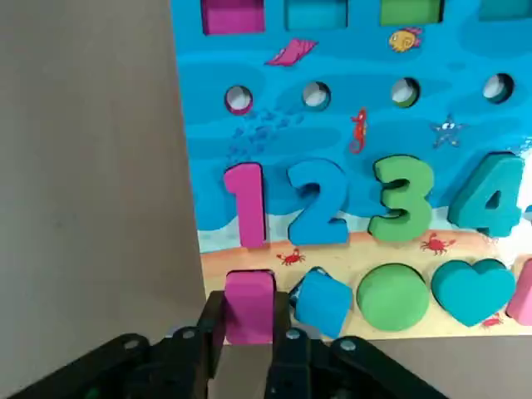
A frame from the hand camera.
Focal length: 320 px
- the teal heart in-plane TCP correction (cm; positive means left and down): -11.2, -0.7
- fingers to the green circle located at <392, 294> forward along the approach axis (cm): 0.6
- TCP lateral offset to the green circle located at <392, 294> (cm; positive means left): -7.0
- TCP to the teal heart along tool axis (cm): 0.6
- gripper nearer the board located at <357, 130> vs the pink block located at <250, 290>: pink block
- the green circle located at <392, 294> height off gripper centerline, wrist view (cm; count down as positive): -0.5
